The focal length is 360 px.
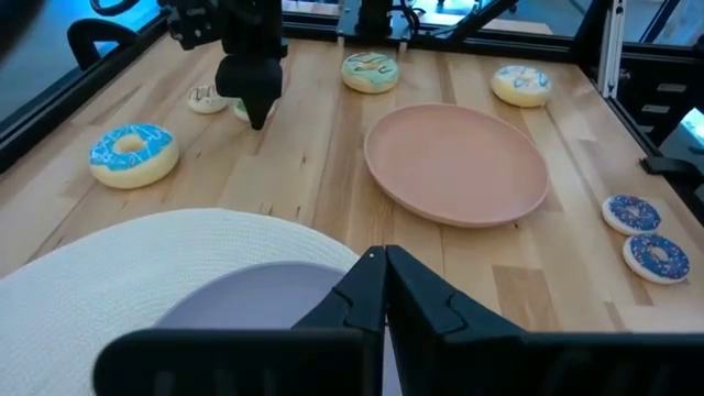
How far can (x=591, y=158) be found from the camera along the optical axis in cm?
43.2

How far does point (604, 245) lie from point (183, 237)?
39.4 centimetres

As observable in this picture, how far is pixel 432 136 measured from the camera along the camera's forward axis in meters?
0.427

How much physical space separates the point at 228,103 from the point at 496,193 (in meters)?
0.353

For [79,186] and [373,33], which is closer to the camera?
[79,186]

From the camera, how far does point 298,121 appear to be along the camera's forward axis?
0.452 m

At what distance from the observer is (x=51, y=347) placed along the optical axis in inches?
9.66

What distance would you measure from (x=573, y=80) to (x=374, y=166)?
1.386 feet

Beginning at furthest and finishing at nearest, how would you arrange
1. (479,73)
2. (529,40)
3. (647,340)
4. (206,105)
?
(529,40), (479,73), (206,105), (647,340)

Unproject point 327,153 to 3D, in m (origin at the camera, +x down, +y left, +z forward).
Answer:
(-0.056, 0.031, 0.411)

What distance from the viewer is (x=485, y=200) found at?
14.24 inches

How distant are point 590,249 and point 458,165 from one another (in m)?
0.151

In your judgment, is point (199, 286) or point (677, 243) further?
point (677, 243)

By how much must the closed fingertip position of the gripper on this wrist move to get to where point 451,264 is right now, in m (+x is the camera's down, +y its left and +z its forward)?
(0.036, -0.075, 0.205)

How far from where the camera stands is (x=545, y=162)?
38.4 centimetres

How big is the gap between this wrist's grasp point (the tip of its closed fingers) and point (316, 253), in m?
0.208

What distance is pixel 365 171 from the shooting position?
0.394 m

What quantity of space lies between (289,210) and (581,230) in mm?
289

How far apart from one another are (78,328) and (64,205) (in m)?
0.143

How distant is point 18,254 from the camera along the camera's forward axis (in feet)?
0.972

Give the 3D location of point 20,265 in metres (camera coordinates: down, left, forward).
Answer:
(0.052, 0.274, 0.289)

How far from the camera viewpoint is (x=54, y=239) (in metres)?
0.309

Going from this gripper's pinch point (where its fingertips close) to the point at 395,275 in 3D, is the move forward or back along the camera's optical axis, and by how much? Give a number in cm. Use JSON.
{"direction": "back", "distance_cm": 2.4}

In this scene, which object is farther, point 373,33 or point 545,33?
point 545,33

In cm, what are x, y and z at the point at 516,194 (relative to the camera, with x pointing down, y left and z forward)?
(-0.8, -16.7, 36.7)

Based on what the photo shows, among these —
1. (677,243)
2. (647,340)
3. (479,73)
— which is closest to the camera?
(647,340)

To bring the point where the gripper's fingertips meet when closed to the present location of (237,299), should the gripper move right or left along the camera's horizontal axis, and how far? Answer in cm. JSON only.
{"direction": "left", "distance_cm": 9.8}
